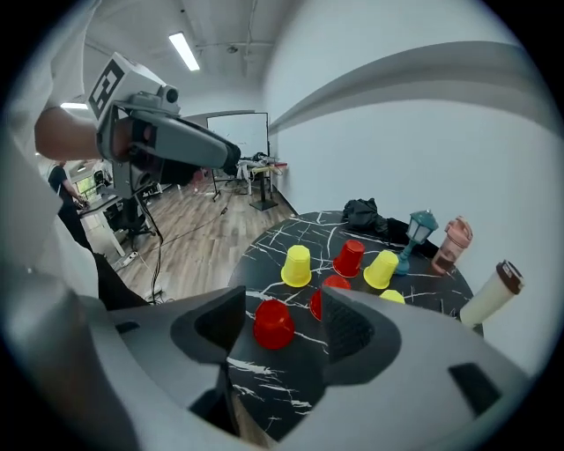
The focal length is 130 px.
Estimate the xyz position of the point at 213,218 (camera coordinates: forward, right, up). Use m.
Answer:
(2.013, -1.091, 0.094)

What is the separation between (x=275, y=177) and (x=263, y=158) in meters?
1.140

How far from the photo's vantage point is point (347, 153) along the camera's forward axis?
0.847m

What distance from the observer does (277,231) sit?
47.9 centimetres

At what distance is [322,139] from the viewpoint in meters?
1.089

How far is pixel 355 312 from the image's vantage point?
0.055 metres

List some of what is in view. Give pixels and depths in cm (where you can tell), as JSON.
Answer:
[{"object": "yellow cup", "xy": [298, 265], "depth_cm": 26.5}, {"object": "tall tumbler", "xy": [493, 290]}, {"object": "small teal lantern", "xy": [419, 230]}, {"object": "pink bottle", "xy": [452, 243]}, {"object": "black cloth", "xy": [363, 215], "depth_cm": 47.0}]

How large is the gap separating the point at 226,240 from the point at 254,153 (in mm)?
1913

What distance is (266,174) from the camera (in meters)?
2.971

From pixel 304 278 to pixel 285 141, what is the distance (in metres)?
2.325

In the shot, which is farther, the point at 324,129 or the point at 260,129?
the point at 260,129

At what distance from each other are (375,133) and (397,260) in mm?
746

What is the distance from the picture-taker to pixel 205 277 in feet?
3.508

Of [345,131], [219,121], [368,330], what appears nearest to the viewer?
[368,330]

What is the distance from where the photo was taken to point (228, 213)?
2.148 meters

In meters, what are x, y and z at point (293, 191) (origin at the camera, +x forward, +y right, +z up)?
(2.056, 0.201, 0.510)

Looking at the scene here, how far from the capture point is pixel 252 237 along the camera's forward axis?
161.5 centimetres

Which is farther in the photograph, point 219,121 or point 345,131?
point 219,121
